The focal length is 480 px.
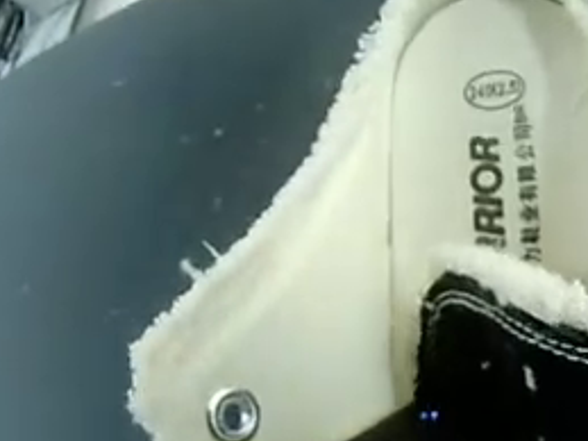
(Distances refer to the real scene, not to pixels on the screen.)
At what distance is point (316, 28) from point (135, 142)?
0.098 metres

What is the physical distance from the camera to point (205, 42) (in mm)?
215

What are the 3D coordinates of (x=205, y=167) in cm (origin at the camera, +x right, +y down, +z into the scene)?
(-3.7, -2.2, 19.6)

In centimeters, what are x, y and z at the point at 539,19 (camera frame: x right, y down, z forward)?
(6.3, -5.6, 10.9)

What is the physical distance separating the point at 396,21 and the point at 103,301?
170mm

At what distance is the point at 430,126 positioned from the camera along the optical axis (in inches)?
4.75

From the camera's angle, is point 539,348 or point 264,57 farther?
point 264,57

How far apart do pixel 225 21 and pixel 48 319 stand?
170 millimetres

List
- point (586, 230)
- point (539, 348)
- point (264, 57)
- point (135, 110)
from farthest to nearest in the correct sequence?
point (135, 110)
point (264, 57)
point (586, 230)
point (539, 348)

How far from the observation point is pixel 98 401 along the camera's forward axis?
7.86 inches

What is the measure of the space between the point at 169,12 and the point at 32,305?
169 millimetres

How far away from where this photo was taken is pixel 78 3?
60.73 inches

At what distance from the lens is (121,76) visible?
23.8 cm

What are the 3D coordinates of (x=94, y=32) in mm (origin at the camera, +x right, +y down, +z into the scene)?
(-130, -113, 265)

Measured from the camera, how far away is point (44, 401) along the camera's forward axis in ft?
0.719

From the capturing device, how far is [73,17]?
5.020ft

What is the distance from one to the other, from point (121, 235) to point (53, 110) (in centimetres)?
11.5

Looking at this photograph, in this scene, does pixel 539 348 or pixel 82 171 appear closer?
pixel 539 348

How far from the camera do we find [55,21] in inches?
61.57

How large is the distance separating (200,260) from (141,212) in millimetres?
42

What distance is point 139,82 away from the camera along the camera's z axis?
0.751 ft

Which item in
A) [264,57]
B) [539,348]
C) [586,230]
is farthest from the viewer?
[264,57]
